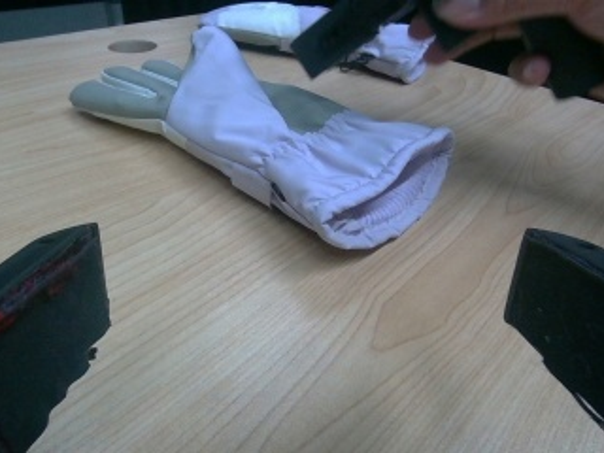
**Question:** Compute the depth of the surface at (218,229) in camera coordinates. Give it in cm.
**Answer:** Around 19.6 cm.

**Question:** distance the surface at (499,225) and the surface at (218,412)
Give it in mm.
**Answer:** Around 172 mm.

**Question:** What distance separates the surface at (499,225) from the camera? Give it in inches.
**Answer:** It's 8.8 in away.

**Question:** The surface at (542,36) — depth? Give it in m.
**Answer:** The surface at (542,36) sits about 0.200 m away.

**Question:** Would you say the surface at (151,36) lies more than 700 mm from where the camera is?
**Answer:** No.

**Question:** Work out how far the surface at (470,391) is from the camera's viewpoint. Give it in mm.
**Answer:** Maybe 143 mm.

